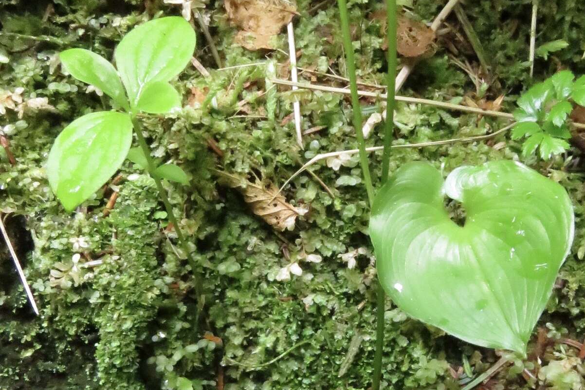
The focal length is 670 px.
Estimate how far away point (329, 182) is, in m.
0.244
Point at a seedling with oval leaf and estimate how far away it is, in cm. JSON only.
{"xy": [118, 125], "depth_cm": 17.5}
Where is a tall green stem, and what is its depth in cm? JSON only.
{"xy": [388, 141], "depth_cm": 18.2}
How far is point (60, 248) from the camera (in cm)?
23.1
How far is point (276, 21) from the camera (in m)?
0.255
